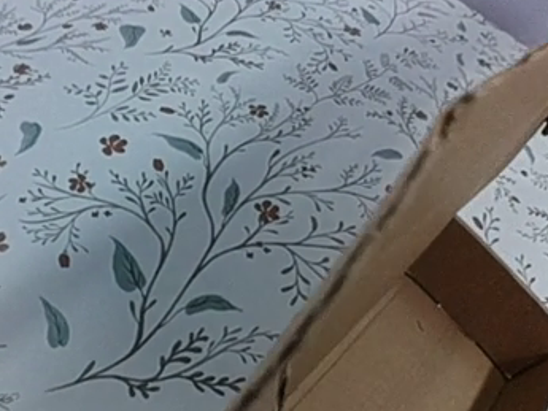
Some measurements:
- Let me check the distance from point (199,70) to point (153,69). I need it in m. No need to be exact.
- Just about 0.03 m.
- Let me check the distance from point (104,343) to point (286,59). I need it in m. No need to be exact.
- Just about 0.27 m.
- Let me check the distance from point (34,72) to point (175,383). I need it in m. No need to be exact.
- Just about 0.23 m.
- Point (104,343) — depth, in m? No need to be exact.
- Its depth is about 0.22 m.
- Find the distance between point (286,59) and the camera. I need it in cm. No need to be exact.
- It's 42 cm away.
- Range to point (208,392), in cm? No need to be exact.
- Point (208,392) sits about 22 cm away.
